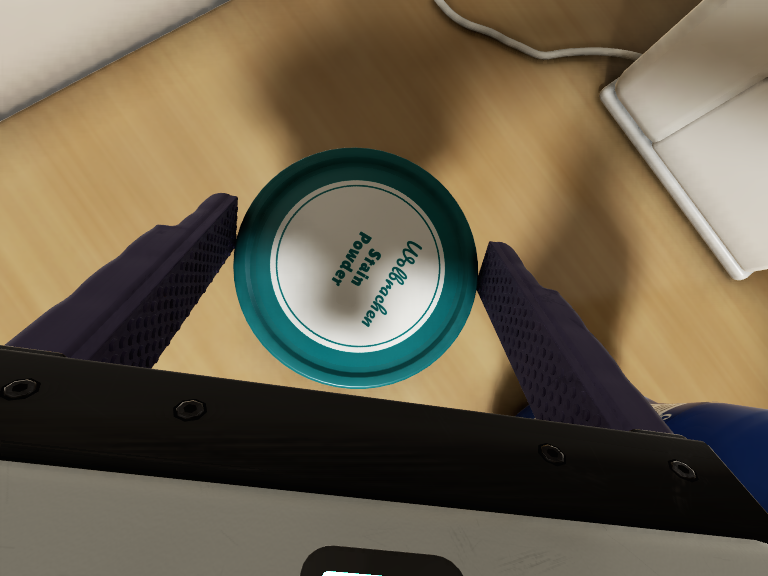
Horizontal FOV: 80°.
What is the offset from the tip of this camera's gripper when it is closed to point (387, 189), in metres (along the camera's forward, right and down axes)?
(0.005, 0.011, -0.025)

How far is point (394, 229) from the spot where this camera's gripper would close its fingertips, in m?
0.016

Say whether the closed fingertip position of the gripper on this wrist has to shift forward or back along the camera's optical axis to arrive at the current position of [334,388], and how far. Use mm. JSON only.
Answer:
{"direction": "forward", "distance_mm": 128}

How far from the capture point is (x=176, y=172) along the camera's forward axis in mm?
338

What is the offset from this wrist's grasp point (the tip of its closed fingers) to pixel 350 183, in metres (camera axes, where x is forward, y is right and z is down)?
(0.003, -0.006, -0.028)

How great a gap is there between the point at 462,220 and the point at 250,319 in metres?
0.105

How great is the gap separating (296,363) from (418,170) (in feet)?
0.341

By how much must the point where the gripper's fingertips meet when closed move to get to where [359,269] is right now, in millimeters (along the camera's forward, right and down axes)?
(-2, -1, 12)

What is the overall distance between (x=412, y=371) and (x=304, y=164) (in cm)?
10.5

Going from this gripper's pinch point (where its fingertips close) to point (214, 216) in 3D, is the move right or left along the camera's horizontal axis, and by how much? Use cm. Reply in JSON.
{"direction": "left", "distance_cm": 5.3}

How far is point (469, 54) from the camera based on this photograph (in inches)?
15.10

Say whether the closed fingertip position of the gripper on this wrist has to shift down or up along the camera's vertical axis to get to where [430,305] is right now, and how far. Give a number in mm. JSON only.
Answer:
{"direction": "down", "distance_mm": 28}

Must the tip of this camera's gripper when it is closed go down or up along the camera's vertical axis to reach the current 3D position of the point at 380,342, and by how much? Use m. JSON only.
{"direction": "down", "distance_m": 0.044}

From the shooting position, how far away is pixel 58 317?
0.099m

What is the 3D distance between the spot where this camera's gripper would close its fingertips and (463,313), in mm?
55

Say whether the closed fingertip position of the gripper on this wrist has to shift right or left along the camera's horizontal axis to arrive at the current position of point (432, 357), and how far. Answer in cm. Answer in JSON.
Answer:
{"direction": "right", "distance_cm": 3.1}

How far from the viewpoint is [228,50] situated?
355 millimetres

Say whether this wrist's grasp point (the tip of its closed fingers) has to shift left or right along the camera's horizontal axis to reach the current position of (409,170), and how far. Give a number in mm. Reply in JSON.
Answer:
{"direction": "right", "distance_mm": 21}

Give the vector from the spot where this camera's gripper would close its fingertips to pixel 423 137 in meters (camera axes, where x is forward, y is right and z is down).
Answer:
(0.162, 0.041, -0.101)

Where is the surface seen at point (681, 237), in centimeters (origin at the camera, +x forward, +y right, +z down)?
(39.0, 25.4, -4.3)
